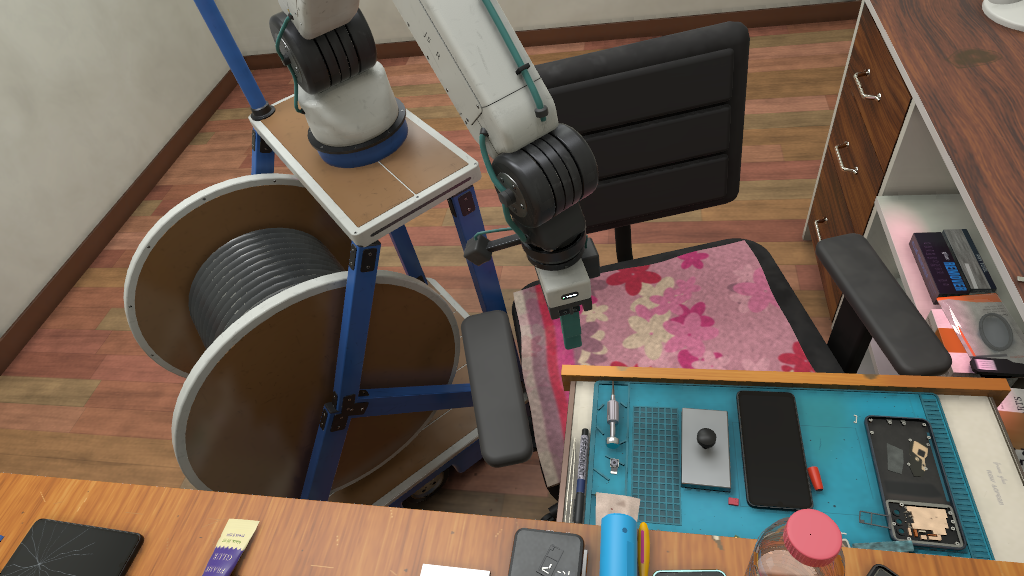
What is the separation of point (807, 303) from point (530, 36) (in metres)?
1.915

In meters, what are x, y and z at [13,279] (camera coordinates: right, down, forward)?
(-1.729, -0.029, 2.128)

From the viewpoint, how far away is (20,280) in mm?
2152

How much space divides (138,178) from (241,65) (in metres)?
1.816

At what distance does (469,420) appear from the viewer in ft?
4.879

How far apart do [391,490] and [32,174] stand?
1.857 meters

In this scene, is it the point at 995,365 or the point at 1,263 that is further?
the point at 1,263

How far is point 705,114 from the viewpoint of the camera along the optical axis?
1.091 metres

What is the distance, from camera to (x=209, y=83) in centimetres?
306.9

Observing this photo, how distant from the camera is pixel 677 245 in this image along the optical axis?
6.451 feet

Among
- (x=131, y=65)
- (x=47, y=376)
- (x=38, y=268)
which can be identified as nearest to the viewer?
(x=47, y=376)

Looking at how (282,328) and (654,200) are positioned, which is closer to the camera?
(282,328)

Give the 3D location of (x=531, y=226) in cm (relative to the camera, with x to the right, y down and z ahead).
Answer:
(1.9, -5.9, 58.7)

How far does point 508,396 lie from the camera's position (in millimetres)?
956

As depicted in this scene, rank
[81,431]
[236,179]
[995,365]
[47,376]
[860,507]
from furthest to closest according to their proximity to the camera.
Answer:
[47,376], [81,431], [236,179], [995,365], [860,507]

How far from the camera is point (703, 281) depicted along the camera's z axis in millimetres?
1214

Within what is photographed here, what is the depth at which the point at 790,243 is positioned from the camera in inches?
74.57

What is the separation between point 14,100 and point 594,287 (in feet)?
7.178

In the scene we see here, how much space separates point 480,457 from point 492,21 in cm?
118.2

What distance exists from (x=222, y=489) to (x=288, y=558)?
0.523m

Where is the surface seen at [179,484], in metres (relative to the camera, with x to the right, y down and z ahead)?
(-0.909, 0.537, 1.678)

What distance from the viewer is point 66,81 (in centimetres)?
231.8

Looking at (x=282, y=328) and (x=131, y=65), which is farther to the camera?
(x=131, y=65)
